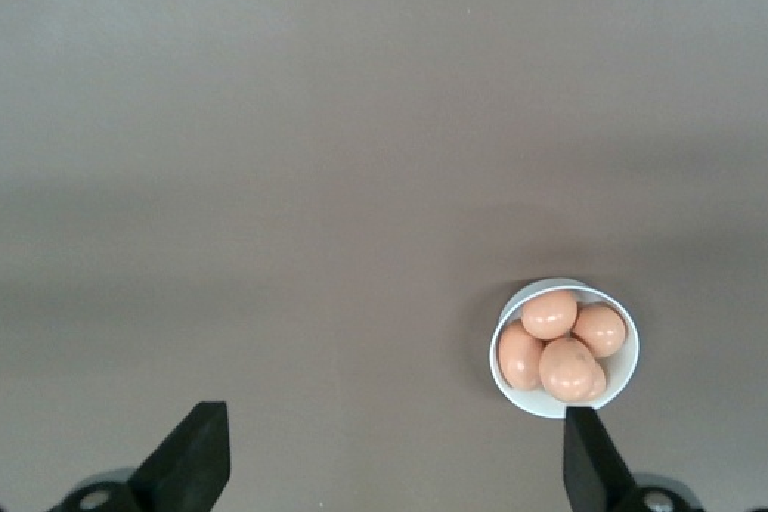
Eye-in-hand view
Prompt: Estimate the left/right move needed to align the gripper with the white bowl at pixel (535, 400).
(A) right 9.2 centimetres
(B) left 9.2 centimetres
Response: (A)

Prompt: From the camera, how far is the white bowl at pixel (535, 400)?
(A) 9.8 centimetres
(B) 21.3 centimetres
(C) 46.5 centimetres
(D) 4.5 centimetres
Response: (C)

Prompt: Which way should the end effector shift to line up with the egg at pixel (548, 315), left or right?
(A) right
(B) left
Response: (A)

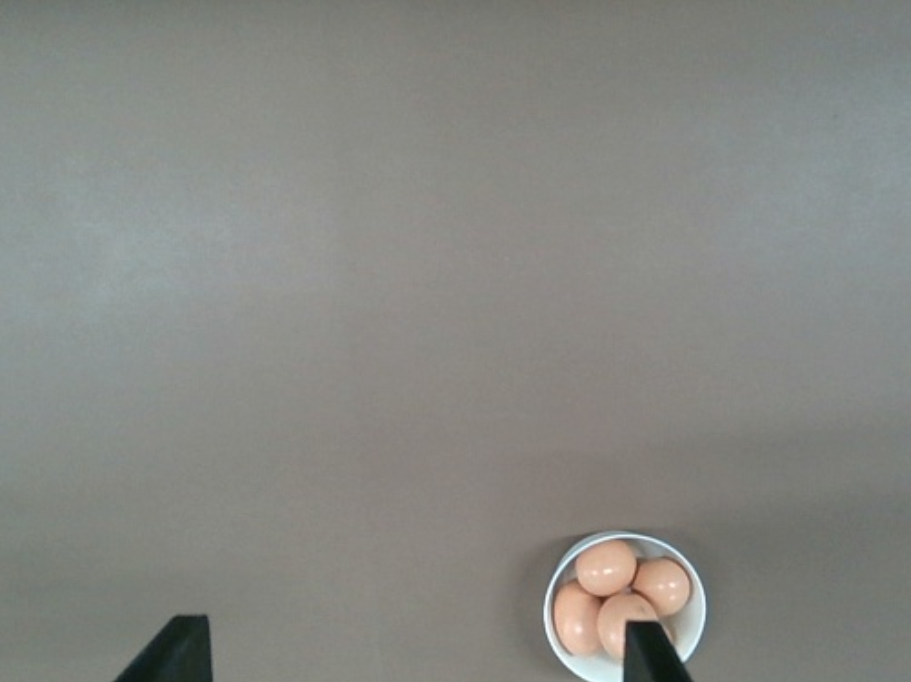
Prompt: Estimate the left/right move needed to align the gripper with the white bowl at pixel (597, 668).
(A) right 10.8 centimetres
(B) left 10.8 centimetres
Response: (A)

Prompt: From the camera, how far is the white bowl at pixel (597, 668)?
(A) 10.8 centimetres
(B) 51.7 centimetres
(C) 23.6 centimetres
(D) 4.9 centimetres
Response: (B)

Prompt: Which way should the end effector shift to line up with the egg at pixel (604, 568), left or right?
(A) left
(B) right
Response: (B)

